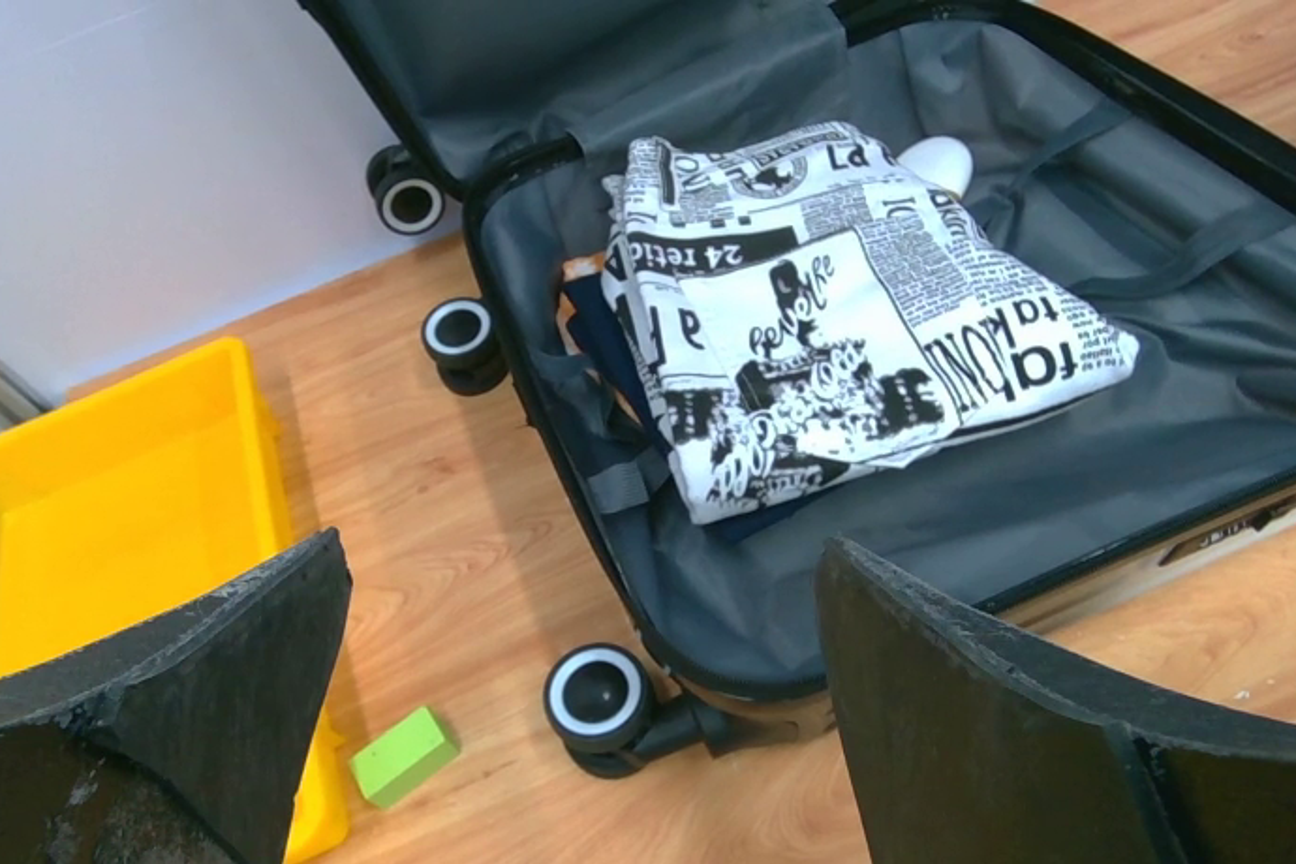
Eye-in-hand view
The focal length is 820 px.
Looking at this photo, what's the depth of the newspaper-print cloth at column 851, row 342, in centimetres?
about 42.6cm
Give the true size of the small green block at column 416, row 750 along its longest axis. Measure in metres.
about 0.051m
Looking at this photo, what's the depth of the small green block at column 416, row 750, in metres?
about 0.425m
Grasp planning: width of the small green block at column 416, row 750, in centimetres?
about 3.2cm
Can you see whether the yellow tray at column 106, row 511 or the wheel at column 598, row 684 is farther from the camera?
the yellow tray
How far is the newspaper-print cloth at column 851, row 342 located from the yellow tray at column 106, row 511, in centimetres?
about 53.3cm
